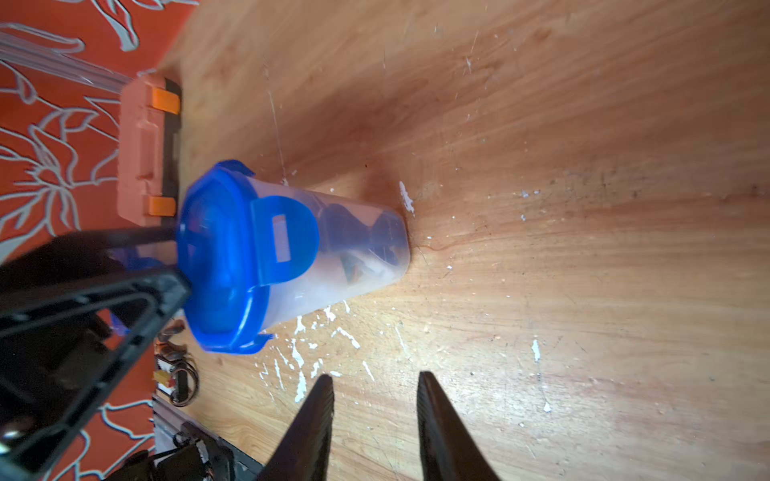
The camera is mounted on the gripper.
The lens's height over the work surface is 203mm.
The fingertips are 126mm off the work surface.
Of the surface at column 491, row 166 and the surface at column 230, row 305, the surface at column 491, row 166 is lower.
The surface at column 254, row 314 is 142mm above the work surface.
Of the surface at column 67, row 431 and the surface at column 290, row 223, the surface at column 290, row 223 is lower.
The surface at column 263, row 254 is 141mm above the work surface.
